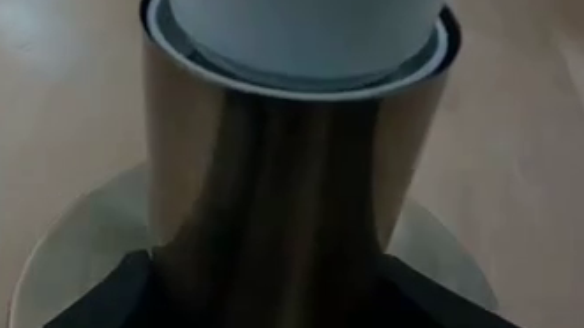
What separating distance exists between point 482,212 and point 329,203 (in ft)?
0.329

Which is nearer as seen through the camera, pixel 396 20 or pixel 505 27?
pixel 396 20

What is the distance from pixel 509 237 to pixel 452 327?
86 mm

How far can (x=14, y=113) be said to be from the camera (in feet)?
0.578

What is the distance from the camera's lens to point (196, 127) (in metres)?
0.069

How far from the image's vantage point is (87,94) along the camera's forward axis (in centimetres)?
18.7

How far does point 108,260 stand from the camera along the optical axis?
0.128 meters

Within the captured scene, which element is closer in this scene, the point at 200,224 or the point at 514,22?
the point at 200,224

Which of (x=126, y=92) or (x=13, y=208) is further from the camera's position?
(x=126, y=92)

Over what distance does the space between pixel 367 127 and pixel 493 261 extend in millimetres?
96

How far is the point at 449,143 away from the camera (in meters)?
0.184

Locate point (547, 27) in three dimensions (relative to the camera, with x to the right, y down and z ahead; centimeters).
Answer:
(10.2, -5.5, 25.0)

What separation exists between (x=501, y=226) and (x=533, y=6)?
0.142m

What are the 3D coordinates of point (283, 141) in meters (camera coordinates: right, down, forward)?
(-0.001, -0.003, 0.067)

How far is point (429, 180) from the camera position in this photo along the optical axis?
0.558ft

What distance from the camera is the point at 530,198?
0.554 feet

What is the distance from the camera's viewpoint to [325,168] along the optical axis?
0.070 metres

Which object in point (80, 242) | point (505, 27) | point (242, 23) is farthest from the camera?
point (505, 27)

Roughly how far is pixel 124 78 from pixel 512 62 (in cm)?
14.2

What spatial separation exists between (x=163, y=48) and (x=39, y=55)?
0.525ft

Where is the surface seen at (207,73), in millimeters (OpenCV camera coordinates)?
(-10, -10, 65)

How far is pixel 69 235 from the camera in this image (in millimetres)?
132

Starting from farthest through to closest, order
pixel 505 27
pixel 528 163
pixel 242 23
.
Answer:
pixel 505 27 > pixel 528 163 > pixel 242 23
